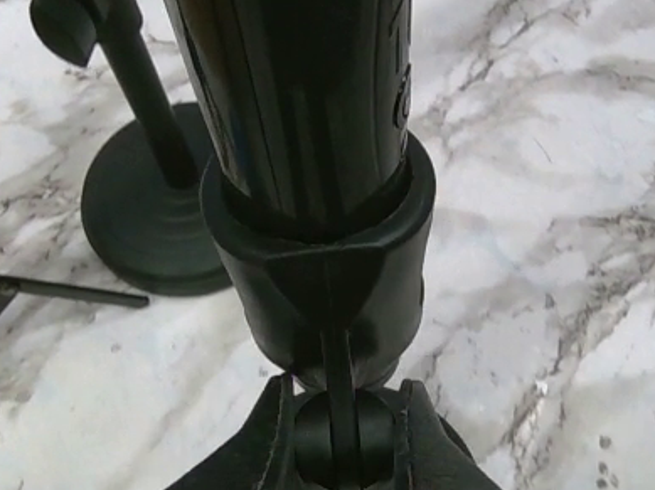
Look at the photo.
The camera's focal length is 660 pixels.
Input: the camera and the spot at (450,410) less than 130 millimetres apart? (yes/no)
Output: no
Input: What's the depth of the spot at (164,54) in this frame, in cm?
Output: roughly 41.7 centimetres
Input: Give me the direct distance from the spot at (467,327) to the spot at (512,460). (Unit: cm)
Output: roughly 6.7 centimetres
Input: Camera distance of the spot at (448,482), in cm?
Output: roughly 8.4 centimetres
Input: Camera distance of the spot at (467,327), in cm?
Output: roughly 31.5 centimetres
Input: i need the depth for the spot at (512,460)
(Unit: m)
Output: roughly 0.282 metres
